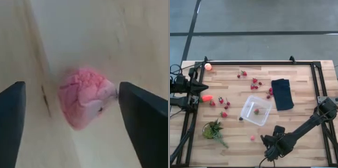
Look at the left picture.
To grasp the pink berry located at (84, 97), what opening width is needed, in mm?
28mm, roughly.
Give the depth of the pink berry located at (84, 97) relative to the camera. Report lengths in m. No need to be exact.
About 0.11m.
